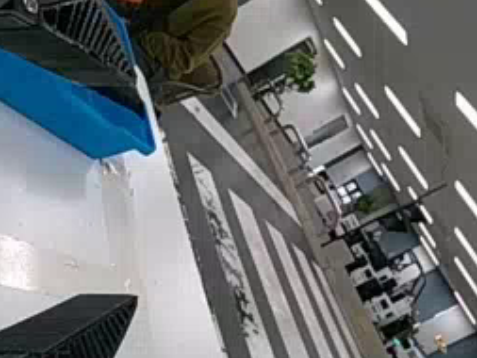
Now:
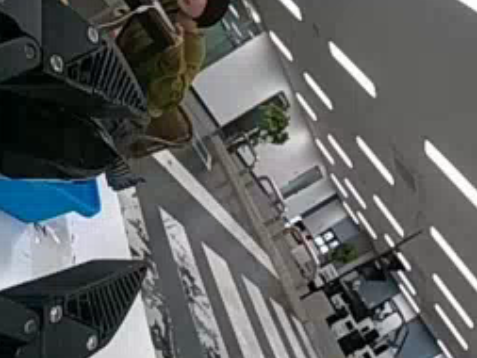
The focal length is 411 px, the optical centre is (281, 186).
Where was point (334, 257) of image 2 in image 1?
[356, 207]
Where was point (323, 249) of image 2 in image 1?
[345, 199]
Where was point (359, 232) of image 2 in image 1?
[382, 184]
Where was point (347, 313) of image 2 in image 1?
[367, 262]
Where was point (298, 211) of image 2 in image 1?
[322, 161]
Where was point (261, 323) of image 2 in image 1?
[283, 266]
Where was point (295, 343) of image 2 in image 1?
[315, 287]
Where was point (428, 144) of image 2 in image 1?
[459, 96]
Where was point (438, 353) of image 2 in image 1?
[454, 304]
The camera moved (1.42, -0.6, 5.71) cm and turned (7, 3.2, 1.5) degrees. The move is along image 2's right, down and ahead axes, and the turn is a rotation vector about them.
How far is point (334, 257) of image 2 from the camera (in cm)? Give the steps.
In image 1: (356, 207)
Lens distortion: small
Without the rotation = (356, 207) rotated by (-7, -3.2, -1.5) degrees = (335, 256)
Disparity in x = 335 - 334 = 1 px, too small to triangulate
Depth ≈ 740.8 cm
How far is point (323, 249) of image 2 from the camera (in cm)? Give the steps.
In image 1: (345, 199)
Lens distortion: small
Without the rotation = (345, 199) rotated by (-7, -3.2, -1.5) degrees = (323, 248)
Disparity in y = 248 - 249 = -1 px, too small to triangulate
Depth ≈ 733.4 cm
